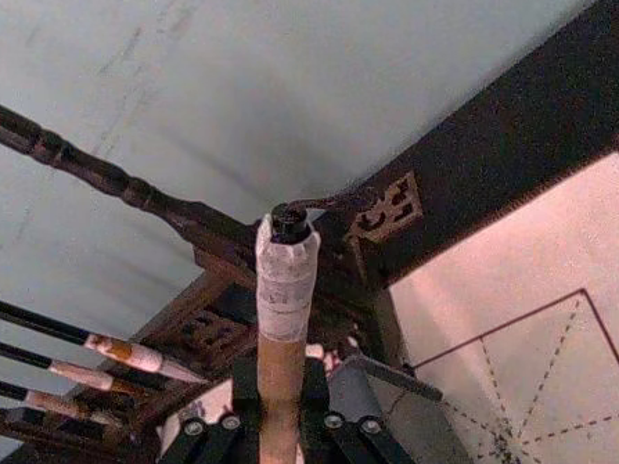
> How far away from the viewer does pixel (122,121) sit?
The depth is 33.5 cm.
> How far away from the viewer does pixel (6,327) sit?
The depth is 51.3 cm.
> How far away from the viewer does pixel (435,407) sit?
The depth is 26.2 cm.
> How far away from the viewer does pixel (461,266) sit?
The depth is 29.0 cm.
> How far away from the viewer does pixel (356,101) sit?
The depth is 34.1 cm.
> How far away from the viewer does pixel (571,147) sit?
The depth is 27.3 cm.
